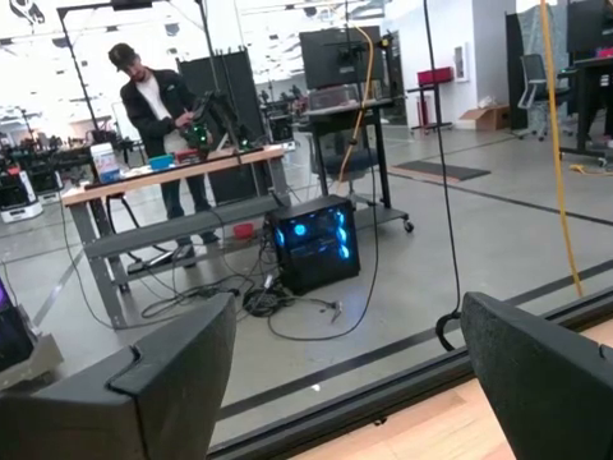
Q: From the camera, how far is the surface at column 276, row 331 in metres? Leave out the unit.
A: 1.82
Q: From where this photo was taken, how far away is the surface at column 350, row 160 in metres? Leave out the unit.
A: 2.52
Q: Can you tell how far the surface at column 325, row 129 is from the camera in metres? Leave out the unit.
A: 2.49
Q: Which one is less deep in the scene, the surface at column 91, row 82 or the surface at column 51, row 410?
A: surface at column 51, row 410
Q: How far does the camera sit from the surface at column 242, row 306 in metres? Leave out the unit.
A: 2.06
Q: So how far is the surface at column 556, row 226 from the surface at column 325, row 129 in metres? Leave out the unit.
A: 1.43
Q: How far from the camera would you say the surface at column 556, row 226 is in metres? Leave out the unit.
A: 2.29
